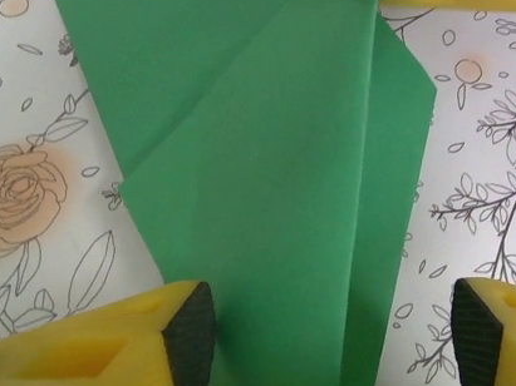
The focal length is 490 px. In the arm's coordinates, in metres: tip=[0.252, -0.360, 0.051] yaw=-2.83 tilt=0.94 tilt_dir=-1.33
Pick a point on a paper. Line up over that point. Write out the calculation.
Paper: at (258, 147)
Where the gripper would land: (332, 301)
Offset right in the image ≈ -0.015 m
Offset up in the image ≈ 0.029 m
Image right, in the arm's axes = (cos(yaw), sin(yaw)) = (cos(-2.83), sin(-2.83)) = (-0.952, -0.307)
Image up, in the arm's axes = (-sin(yaw), cos(yaw)) = (0.307, -0.952)
Move = offset right × image right + offset up × image up = -0.015 × (-0.952, -0.307) + 0.029 × (0.307, -0.952) = (0.023, -0.023) m
Target = tip + move = (0.252, -0.360) + (0.023, -0.023) = (0.275, -0.383) m
Distance to move = √(0.023² + (-0.023)²) = 0.033 m
Lined up before moving (within 0.02 m)? 0.033 ≥ 0.02, so no
